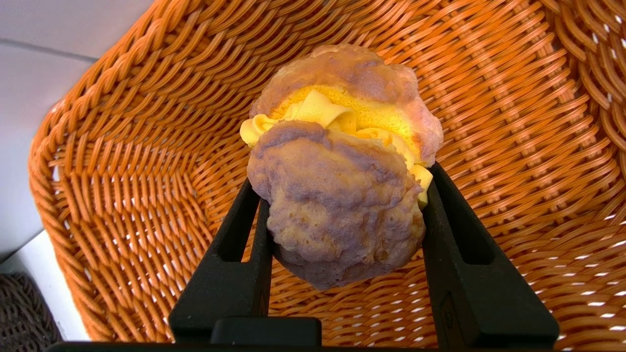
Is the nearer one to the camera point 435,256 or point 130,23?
point 435,256

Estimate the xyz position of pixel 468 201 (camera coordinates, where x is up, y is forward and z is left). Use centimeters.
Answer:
(-1.2, 16.6, -8.0)

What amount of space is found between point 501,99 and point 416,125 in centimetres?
8.1

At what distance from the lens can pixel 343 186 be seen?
8.7 centimetres

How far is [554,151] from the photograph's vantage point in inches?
5.85

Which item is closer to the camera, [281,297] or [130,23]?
[130,23]

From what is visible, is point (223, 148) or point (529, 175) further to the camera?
point (223, 148)

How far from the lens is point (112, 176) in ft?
0.644

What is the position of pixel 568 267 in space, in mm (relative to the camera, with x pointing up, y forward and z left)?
(-37, 130, -105)

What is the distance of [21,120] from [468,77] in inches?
9.45

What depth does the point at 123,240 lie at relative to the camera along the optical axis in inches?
7.49

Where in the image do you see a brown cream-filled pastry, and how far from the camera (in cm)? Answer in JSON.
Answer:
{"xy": [342, 166], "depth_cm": 8.9}

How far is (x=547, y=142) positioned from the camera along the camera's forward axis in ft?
0.490

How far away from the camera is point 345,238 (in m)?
0.091

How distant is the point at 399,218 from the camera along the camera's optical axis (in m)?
0.095

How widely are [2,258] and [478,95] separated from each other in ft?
1.636

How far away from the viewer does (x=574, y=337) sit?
0.109 metres

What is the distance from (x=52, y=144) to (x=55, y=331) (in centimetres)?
28.7
